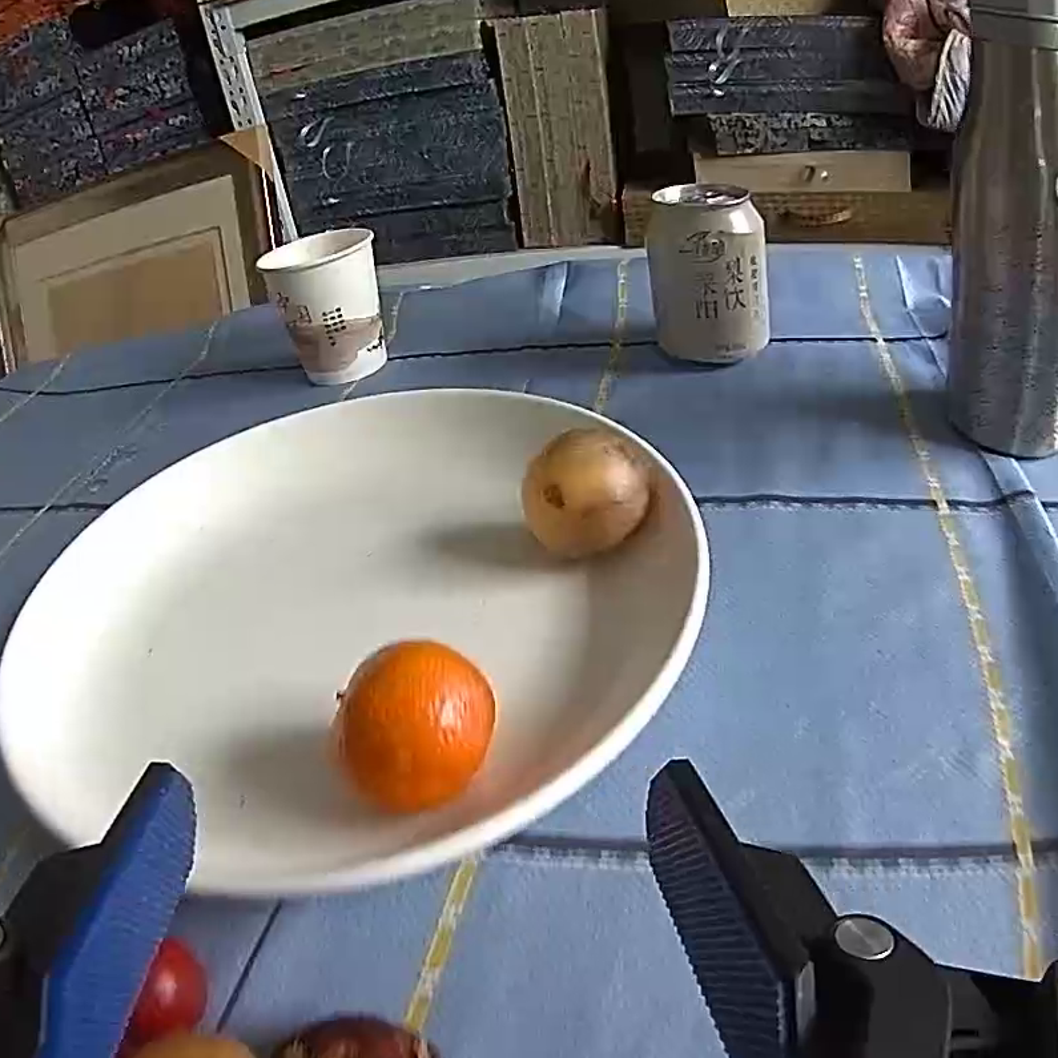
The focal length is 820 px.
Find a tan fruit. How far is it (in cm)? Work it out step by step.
Pixel: (587, 494)
Edge pixels: (543, 449), (631, 537)
Apparent size = √((631 - 543)² + (537 - 449)²) = 124 px
Actual size ≈ 4.4 cm
Depth = focal length × actual size / apparent size = 820 × 4.4 / 124 = 29.1 cm
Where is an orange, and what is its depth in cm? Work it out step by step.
Pixel: (417, 744)
Edge pixels: (415, 640), (415, 813)
Apparent size = 813 - 640 = 173 px
Actual size ≈ 4.5 cm
Depth = focal length × actual size / apparent size = 820 × 4.5 / 173 = 21.3 cm
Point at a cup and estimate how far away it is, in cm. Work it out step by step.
Pixel: (328, 305)
Edge pixels: (280, 315), (381, 302)
Apparent size = √((381 - 280)² + (315 - 302)²) = 102 px
Actual size ≈ 6.1 cm
Depth = focal length × actual size / apparent size = 820 × 6.1 / 102 = 49.0 cm
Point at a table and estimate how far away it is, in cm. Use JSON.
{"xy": [1020, 671], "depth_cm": 21.6}
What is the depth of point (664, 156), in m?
1.19
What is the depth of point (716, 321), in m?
0.40
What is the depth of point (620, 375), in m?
0.43
